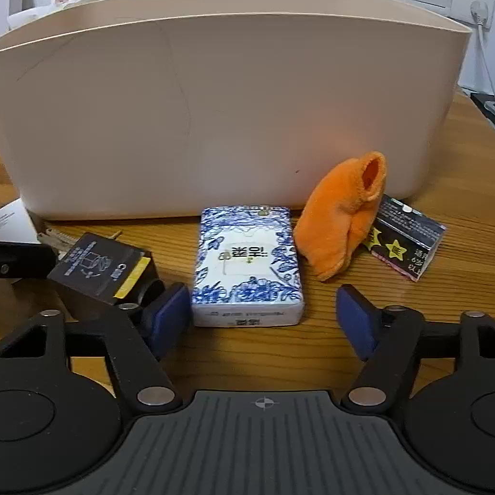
(1) Can u tell how long the orange plush pouch at pixel (x=339, y=213) is
Roughly is fine.
Solution: About 60 mm.
(2) How far away from the viewer does the small starred carton at pixel (x=403, y=239) sit? Roughly is fine.
Solution: About 173 mm.
(3) how far between the small starred carton at pixel (x=403, y=239) and the orange plush pouch at pixel (x=339, y=213)
Roughly is fine.
Solution: About 40 mm.
